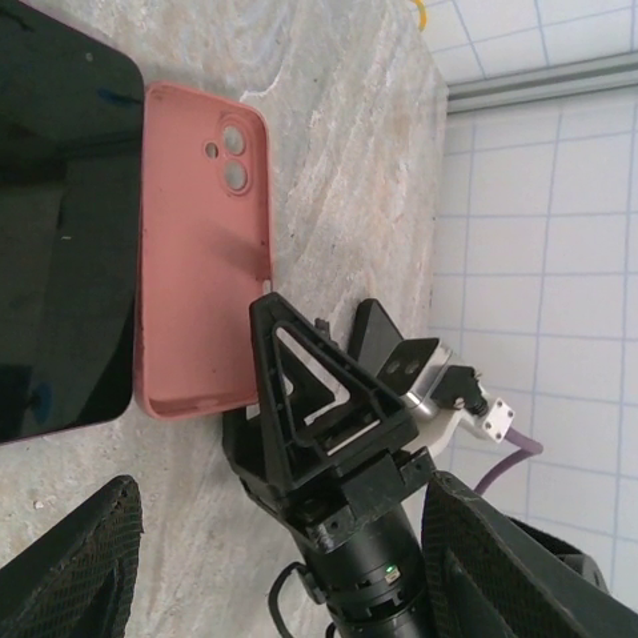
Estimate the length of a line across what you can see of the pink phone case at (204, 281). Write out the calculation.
Actual size ~ 15.7 cm
Endpoints: (200, 415), (211, 95)
Size in pixels = sqrt((211 - 200)**2 + (415 - 95)**2) = 320 px
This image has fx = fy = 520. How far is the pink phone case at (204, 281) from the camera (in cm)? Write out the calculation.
Depth = focal length * actual size / size in pixels = 520 * 15.7 / 320 = 25.5 cm
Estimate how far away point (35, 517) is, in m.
0.195
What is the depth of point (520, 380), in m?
0.619
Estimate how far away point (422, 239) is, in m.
0.576
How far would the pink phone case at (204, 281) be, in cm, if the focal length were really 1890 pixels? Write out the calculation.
Depth = focal length * actual size / size in pixels = 1890 * 15.7 / 320 = 92.7 cm
